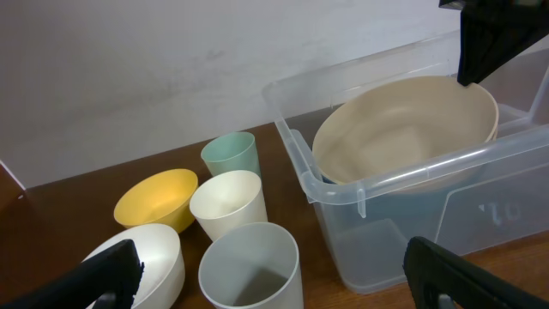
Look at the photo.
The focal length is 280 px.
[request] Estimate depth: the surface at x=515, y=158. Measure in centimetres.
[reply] 18.9 cm
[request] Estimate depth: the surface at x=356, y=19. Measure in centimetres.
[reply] 54.4 cm
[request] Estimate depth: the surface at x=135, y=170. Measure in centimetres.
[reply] 58.1 cm
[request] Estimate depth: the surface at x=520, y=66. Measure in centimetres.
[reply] 41.0 cm
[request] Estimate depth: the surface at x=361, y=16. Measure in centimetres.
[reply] 54.3 cm
